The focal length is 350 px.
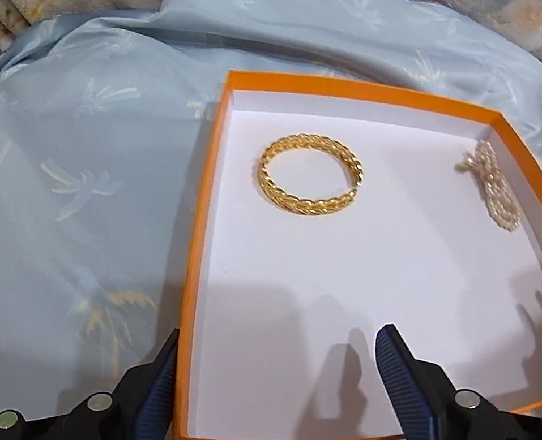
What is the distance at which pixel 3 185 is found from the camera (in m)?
0.164

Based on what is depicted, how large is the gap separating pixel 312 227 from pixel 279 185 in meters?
0.031

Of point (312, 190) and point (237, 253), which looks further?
point (312, 190)

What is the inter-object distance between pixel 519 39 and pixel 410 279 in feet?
1.192

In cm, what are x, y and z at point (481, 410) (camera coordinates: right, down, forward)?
(5.1, 4.5, 6.3)

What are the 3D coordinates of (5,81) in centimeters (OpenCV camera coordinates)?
(-25.7, -13.9, 24.5)

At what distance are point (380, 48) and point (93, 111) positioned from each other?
8.60 inches

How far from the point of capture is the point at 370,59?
0.771 feet

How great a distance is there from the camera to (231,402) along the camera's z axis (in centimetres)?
11.4

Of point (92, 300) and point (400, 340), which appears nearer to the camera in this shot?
point (400, 340)

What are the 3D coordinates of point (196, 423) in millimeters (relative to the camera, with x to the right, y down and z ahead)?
(-27, 72, 107)

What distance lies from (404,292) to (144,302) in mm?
116

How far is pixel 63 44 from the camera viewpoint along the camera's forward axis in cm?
28.3

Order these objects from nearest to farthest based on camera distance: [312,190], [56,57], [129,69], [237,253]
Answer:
[237,253] → [312,190] → [129,69] → [56,57]

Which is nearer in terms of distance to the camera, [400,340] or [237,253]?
[400,340]

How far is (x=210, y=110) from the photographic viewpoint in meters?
0.227

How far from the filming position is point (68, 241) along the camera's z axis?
149 mm

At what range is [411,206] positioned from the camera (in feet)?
0.605

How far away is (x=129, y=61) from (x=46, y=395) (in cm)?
24.0

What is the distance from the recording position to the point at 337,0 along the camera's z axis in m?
0.259

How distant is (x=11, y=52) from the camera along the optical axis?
285 mm

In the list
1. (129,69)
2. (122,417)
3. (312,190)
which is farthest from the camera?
(129,69)

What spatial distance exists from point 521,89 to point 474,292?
8.92 inches
